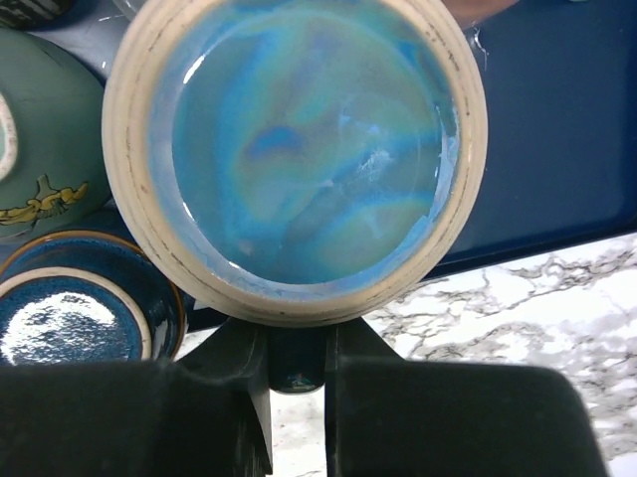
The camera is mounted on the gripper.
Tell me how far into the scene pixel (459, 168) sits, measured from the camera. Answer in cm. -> 10 cm
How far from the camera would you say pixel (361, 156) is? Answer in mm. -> 94 mm
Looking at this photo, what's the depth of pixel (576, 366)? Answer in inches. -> 10 in
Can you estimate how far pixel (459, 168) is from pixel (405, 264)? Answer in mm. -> 27 mm
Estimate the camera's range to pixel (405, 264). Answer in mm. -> 96 mm
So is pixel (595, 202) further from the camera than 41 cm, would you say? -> no
